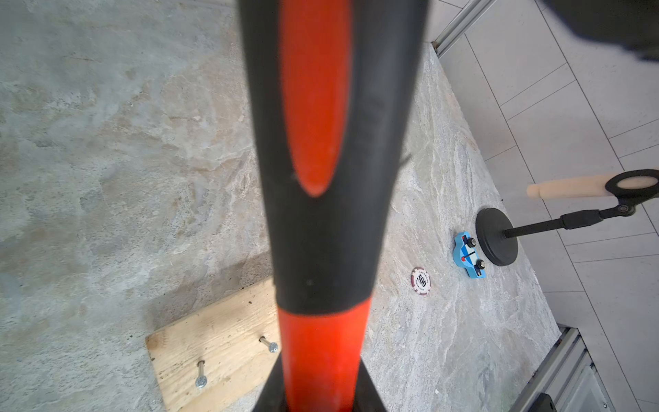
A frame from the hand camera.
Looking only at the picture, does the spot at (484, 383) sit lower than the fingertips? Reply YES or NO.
YES
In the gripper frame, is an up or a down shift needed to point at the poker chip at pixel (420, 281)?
down
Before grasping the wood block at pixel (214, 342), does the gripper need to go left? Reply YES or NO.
YES
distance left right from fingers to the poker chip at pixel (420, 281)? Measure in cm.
right: 15.7 centimetres
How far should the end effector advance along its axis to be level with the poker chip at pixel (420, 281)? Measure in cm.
about 21.4 centimetres
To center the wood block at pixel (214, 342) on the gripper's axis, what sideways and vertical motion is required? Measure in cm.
left: 9.1 centimetres, down: 9.4 centimetres
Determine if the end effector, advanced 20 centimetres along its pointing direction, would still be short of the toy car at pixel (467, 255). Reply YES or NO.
YES
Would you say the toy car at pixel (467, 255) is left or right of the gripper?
right
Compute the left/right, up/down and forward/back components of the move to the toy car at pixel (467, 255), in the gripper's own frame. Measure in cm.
right: 25.7 centimetres, down: 15.0 centimetres, forward: 26.4 centimetres
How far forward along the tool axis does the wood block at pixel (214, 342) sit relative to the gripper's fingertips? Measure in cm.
about 7.0 centimetres
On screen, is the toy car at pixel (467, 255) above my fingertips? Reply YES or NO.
YES
